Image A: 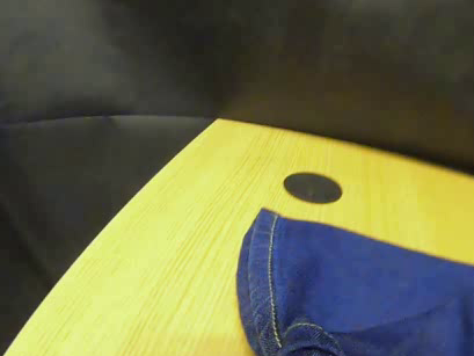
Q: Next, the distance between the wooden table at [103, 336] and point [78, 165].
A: About 0.303 m, straight-line.
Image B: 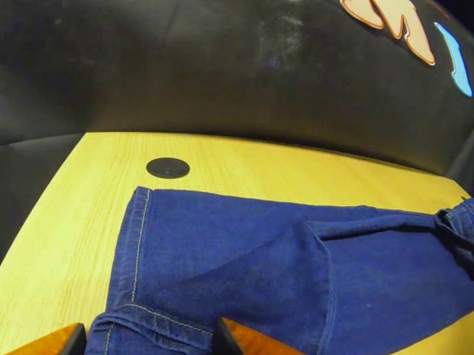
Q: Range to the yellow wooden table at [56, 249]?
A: Its depth is about 0.154 m.
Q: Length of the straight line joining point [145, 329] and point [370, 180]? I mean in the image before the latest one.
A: Somewhere around 0.246 m.
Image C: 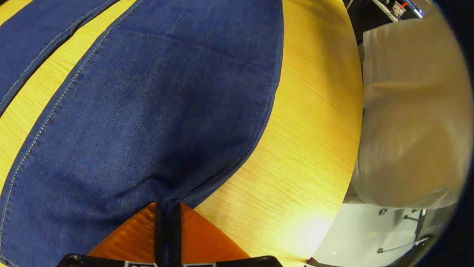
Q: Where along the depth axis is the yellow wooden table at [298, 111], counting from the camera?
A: That's 0.164 m.
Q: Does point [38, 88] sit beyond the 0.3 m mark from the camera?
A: no
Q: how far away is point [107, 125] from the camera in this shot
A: Somewhere near 0.117 m.
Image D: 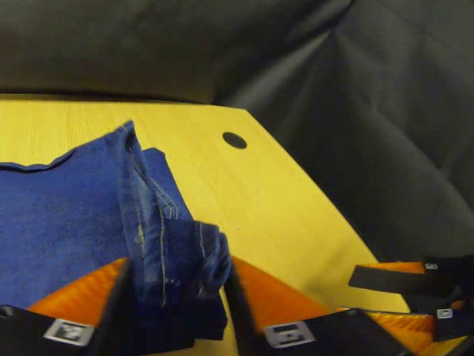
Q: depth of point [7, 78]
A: The camera is 0.226 m from point [7, 78].
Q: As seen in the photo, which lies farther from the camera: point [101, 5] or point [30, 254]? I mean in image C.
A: It would be point [101, 5].
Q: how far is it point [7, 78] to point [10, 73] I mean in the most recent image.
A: roughly 0.009 m
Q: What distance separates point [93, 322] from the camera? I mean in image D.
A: Maybe 0.073 m.
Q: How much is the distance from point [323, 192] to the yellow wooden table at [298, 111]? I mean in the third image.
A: Around 0.078 m.
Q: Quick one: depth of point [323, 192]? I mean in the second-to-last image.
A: 0.153 m.
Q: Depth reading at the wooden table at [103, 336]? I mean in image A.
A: About 0.168 m from the camera.
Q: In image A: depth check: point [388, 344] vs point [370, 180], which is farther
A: Point [370, 180], it's more distant.
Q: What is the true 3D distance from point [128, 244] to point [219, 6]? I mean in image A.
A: That's roughly 0.274 m.
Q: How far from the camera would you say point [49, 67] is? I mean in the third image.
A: 0.114 m, roughly.
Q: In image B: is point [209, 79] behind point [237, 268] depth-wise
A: yes
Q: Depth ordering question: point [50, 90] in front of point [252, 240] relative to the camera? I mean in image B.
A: no
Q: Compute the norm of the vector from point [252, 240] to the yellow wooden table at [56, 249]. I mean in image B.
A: ~0.157 m
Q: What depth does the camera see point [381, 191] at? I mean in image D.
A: Point [381, 191] sits about 0.578 m away.
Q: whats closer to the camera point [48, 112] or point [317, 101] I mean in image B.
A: Point [48, 112] is closest.
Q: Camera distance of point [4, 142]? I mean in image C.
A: That's 0.084 m.
